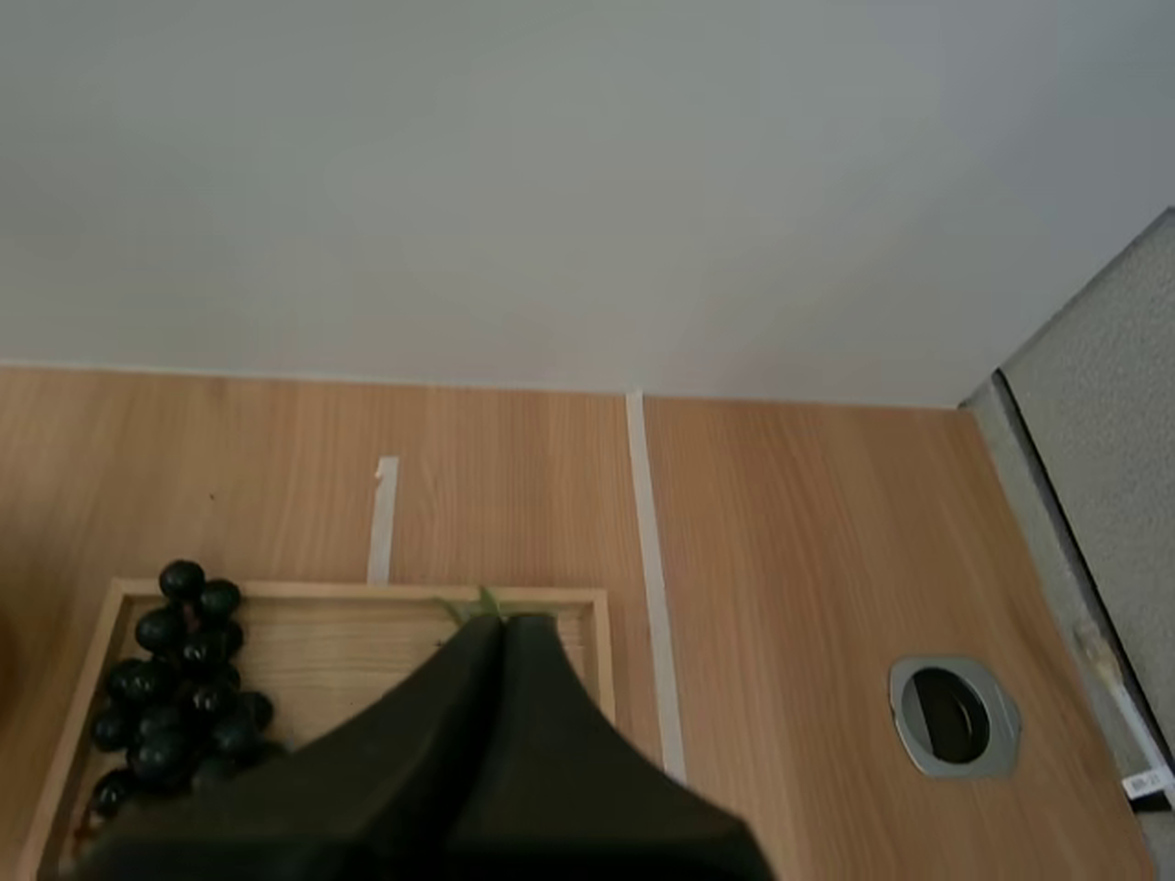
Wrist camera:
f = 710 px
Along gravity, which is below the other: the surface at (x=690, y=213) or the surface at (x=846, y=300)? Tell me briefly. The surface at (x=846, y=300) is lower.
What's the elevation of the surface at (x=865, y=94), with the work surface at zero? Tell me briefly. It's 9.4 inches up.
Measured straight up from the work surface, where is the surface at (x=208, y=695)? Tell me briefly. Its height is 1.8 inches.
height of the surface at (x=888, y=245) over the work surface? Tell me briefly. Its height is 6.0 inches.
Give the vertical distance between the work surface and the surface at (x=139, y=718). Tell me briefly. Its height is 2.0 inches.
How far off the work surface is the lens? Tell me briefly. The camera is at 16.1 inches.
